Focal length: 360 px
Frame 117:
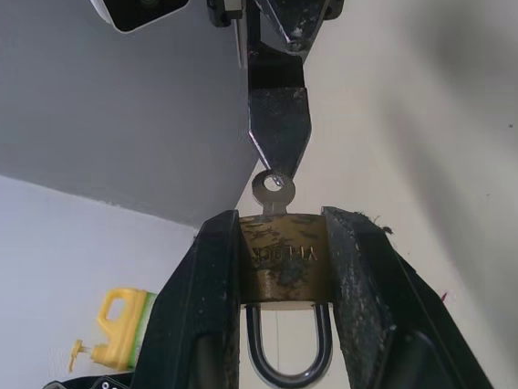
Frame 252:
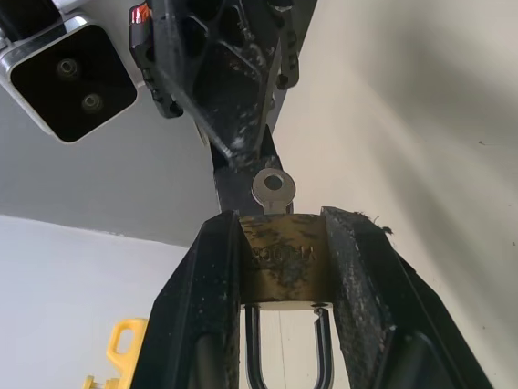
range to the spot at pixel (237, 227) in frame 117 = 88 mm
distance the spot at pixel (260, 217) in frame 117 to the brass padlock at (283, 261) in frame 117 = 13 mm
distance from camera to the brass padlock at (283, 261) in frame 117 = 88 mm
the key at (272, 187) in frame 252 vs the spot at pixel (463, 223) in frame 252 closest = the key at (272, 187) in frame 252
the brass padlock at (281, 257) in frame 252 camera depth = 87 mm
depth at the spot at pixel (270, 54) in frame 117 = 137 mm
